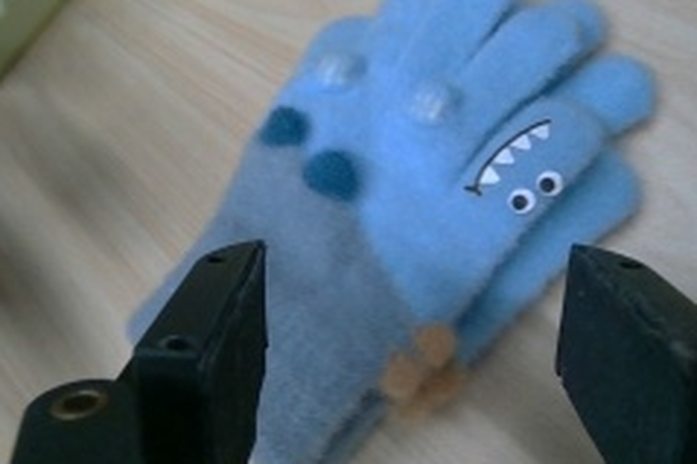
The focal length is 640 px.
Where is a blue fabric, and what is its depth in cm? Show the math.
Position in the image: (433, 173)
Edges: (287, 87), (509, 323)
Span in the image = √((509 - 287)² + (323 - 87)²) = 324 px
True span ≈ 8.3 cm
Distance from the camera = focal length × true span / span in the image = 640 × 8.3 / 324 = 16.4 cm
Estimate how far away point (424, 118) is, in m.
0.15
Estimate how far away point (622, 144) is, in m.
0.15
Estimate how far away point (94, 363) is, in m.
0.19
